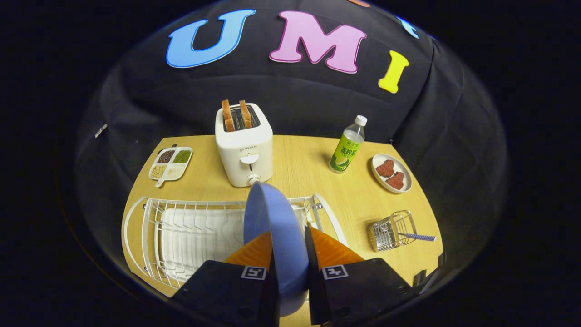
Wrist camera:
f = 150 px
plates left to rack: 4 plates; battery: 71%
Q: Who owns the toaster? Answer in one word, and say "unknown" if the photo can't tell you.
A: Unknown
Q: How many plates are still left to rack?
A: There are 4 plates left to rack.
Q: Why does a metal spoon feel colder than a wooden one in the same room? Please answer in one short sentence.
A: Metal conducts heat away from your hand faster than wood does.
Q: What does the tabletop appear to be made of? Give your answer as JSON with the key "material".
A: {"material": "wood"}
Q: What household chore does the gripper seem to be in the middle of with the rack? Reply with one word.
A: Dishes
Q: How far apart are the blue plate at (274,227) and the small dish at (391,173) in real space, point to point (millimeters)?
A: 538 mm.
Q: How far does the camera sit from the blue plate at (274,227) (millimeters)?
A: 95 mm.
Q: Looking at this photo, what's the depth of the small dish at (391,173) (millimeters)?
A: 478 mm.
